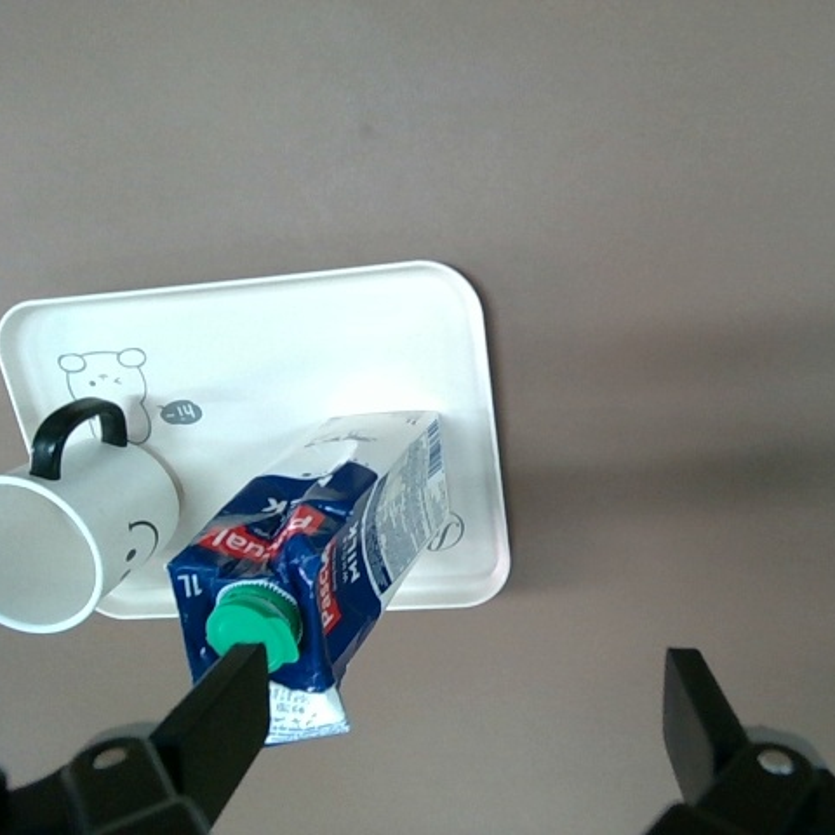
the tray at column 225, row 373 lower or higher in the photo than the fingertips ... Higher.
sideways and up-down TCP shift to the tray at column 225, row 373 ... Left 16.8 centimetres and up 5.9 centimetres.
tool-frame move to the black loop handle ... Left 23.7 centimetres, up 3.1 centimetres and forward 20.4 centimetres.
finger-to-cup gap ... 39.0 centimetres.
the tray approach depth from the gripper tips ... 26.2 centimetres.
